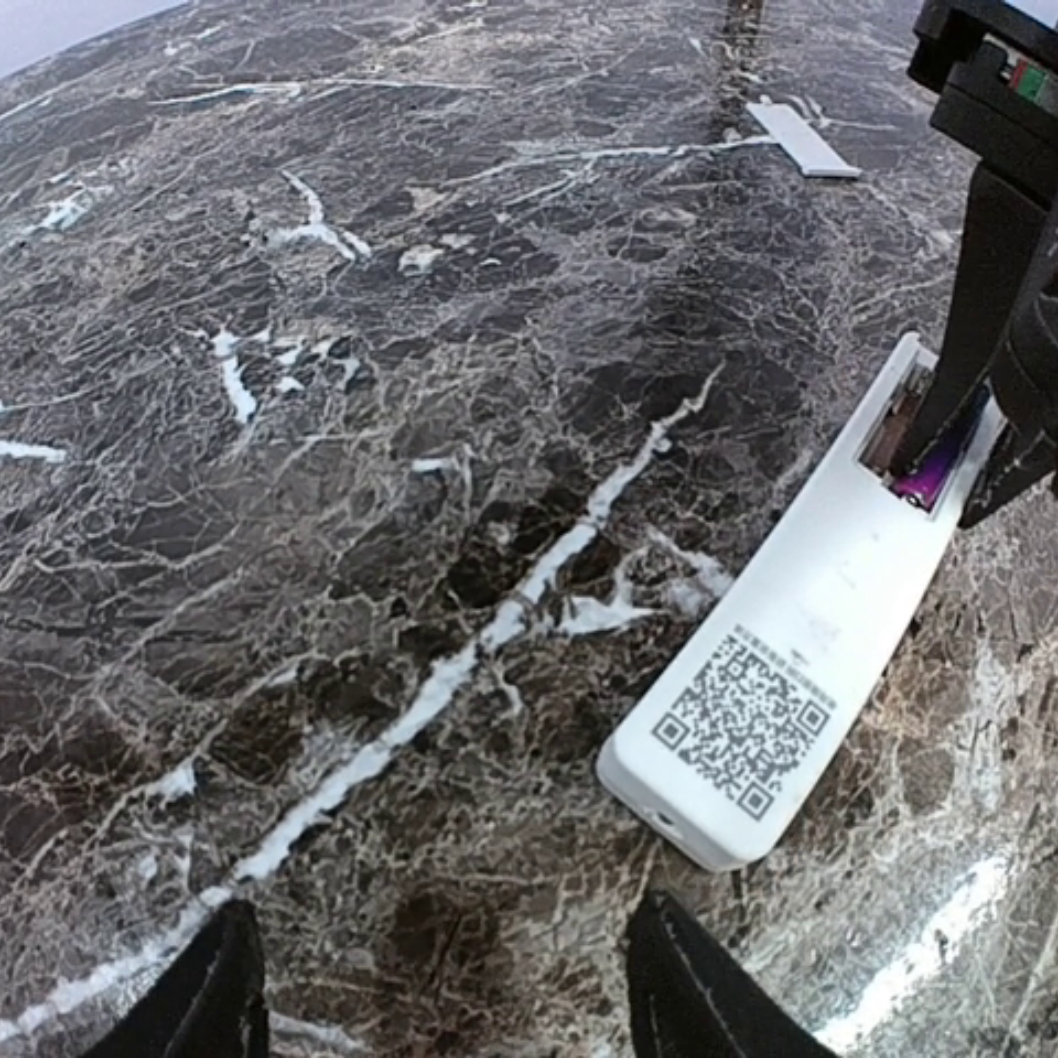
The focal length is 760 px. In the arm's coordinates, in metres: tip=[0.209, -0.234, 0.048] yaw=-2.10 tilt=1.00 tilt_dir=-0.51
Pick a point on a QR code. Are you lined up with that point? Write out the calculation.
QR code: at (746, 724)
Spot straight below the gripper: (455, 943)
Gap right in the image ≈ 0.053 m
Gap up in the image ≈ 0.033 m
Image right, in the arm's axes = (cos(yaw), sin(yaw)) = (cos(-2.10), sin(-2.10)) = (-0.505, -0.863)
Image up, in the arm's axes = (-sin(yaw), cos(yaw)) = (0.863, -0.505)
Move = gap right * image right + gap up * image up = 0.053 * (-0.505, -0.863) + 0.033 * (0.863, -0.505) = (0.002, -0.062) m
Target = tip + move = (0.209, -0.234) + (0.002, -0.062) = (0.211, -0.296) m
Length of the move = sqrt(0.002^2 + (-0.062)^2) = 0.062 m
Lined up (within 0.02 m)? 0.062 >= 0.02, so no
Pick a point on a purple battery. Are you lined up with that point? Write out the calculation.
Purple battery: at (935, 466)
Spot straight below the gripper: (455, 943)
Gap right in the image ≈ 0.114 m
Gap up in the image ≈ 0.088 m
Image right, in the arm's axes = (cos(yaw), sin(yaw)) = (cos(-2.10), sin(-2.10)) = (-0.505, -0.863)
Image up, in the arm's axes = (-sin(yaw), cos(yaw)) = (0.863, -0.505)
Move = gap right * image right + gap up * image up = 0.114 * (-0.505, -0.863) + 0.088 * (0.863, -0.505) = (0.018, -0.143) m
Target = tip + move = (0.209, -0.234) + (0.018, -0.143) = (0.227, -0.377) m
Length of the move = sqrt(0.018^2 + (-0.143)^2) = 0.144 m
Lined up (within 0.02 m)? 0.144 >= 0.02, so no
